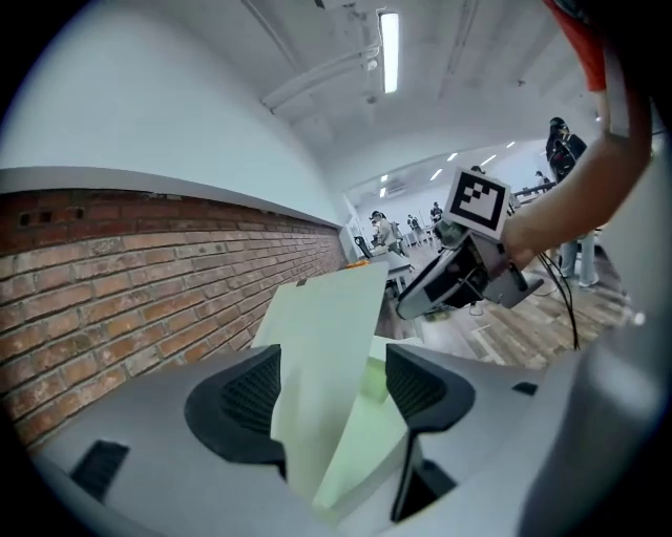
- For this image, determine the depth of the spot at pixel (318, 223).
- 6.8 ft.
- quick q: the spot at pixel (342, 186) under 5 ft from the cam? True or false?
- False.
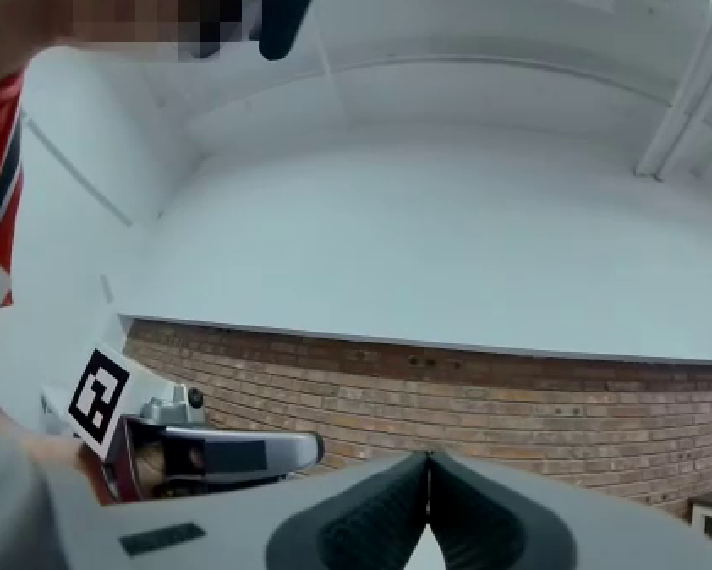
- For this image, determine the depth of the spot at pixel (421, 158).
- 5.0 ft.
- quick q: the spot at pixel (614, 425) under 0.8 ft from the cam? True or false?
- False.
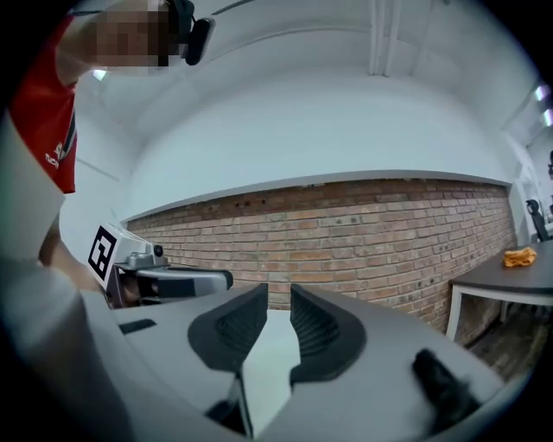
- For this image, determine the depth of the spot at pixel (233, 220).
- 2.8 ft.
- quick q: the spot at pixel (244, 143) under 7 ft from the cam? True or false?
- True.
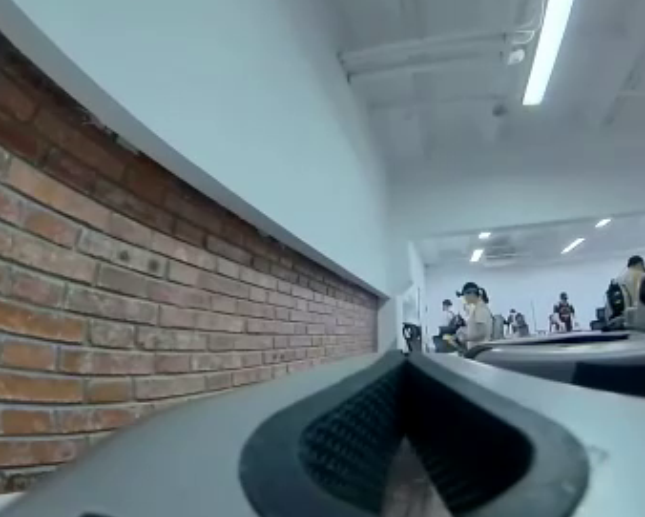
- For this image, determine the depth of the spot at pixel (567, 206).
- 7.8 ft.
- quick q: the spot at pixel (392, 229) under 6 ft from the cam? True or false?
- False.
